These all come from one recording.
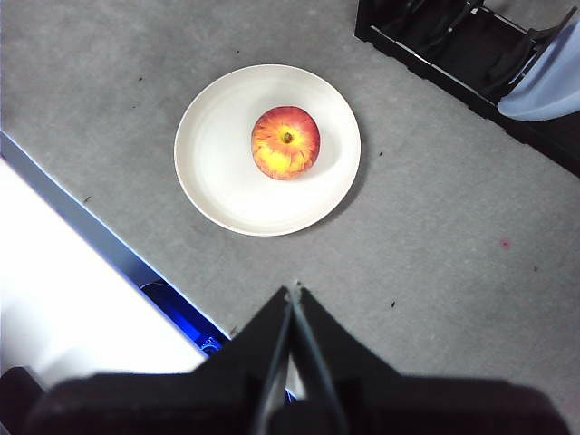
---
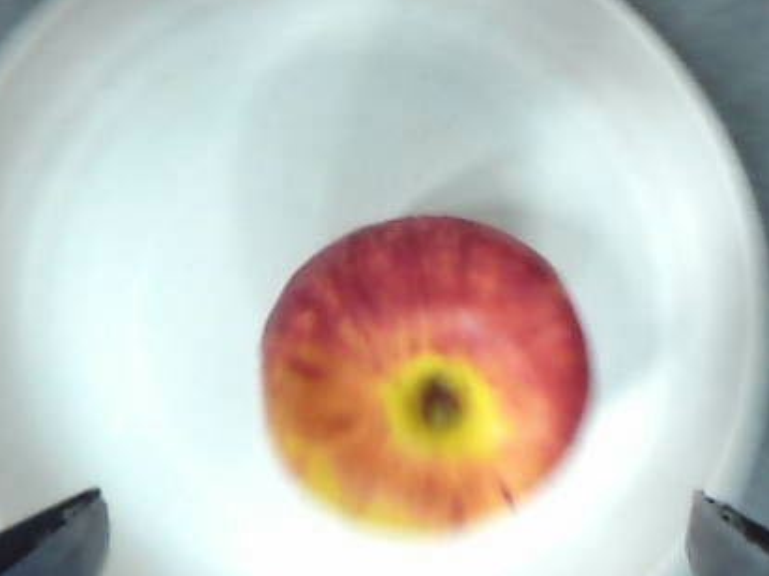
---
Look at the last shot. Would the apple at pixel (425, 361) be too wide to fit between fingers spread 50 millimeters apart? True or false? true
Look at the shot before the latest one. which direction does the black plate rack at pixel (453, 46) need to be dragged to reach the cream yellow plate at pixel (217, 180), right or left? left
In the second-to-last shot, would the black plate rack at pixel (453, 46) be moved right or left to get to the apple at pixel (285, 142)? left
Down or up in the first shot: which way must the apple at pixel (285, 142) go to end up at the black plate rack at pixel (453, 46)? up
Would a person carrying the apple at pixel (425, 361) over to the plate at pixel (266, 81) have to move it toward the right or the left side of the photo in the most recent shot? left
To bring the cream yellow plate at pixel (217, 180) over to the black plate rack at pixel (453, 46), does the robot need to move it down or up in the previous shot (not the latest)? up
